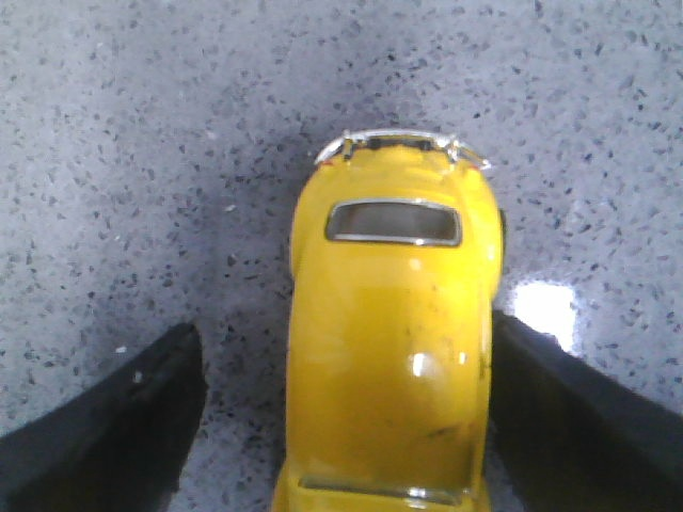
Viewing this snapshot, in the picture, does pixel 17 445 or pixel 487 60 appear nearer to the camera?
pixel 17 445

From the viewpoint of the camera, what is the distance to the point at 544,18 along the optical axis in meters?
0.126

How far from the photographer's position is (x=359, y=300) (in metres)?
0.088

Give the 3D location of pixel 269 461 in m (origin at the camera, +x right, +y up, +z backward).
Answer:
(-0.017, -0.055, -0.127)

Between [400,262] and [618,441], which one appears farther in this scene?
[400,262]

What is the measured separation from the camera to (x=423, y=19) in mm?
129

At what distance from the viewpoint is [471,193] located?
97 millimetres

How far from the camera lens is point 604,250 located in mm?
121

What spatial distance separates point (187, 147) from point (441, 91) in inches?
2.57

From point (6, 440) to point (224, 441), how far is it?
0.222 feet

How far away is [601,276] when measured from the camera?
0.396 feet

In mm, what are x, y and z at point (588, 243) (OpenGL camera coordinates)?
(56, -2, -121)

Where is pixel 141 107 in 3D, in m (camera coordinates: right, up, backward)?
(-0.052, 0.033, -0.137)

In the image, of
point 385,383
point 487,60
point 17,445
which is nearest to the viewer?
point 17,445

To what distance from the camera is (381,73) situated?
0.130 m

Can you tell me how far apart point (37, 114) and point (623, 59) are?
0.147m

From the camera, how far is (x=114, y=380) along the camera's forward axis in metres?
0.085

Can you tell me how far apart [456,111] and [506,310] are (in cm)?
4.9

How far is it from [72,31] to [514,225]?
12.5 cm

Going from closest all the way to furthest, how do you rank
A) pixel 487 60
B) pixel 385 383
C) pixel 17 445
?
pixel 17 445 < pixel 385 383 < pixel 487 60

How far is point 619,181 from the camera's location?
0.399 feet

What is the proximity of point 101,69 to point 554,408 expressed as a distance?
13.2cm
